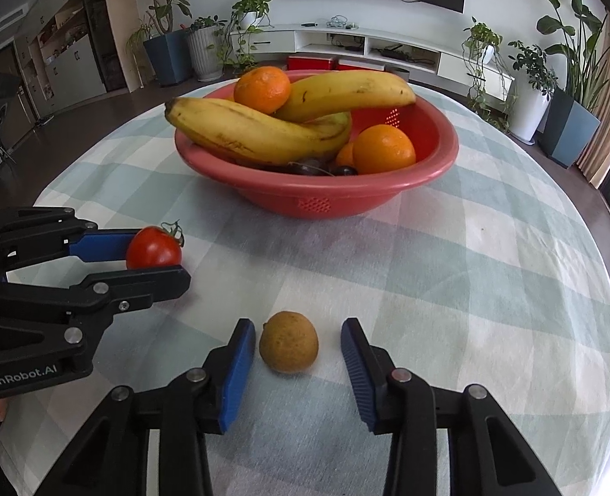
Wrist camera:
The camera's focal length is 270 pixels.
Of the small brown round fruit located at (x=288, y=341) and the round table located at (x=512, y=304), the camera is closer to the small brown round fruit.
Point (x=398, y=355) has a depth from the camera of 11.6 centimeters.
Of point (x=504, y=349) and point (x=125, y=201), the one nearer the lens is point (x=504, y=349).
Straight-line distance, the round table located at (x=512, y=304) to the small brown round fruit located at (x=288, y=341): 14.2 centimeters.
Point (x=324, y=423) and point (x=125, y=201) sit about 21.9 centimeters from each other.
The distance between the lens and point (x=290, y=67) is 171.0 centimeters.
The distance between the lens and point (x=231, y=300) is 13.6 centimeters.
